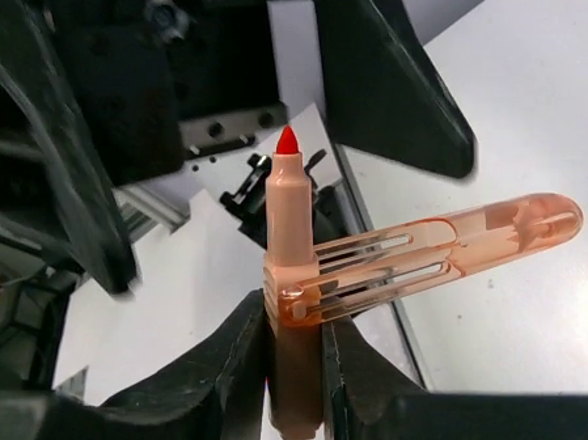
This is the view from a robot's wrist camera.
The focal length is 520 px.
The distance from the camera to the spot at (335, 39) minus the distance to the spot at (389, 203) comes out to -42 centimetres.
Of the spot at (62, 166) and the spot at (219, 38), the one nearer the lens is the spot at (62, 166).
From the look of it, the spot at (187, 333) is 69 centimetres from the camera.
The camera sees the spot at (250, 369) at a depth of 9 centimetres.
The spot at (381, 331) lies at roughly 48 centimetres from the camera.
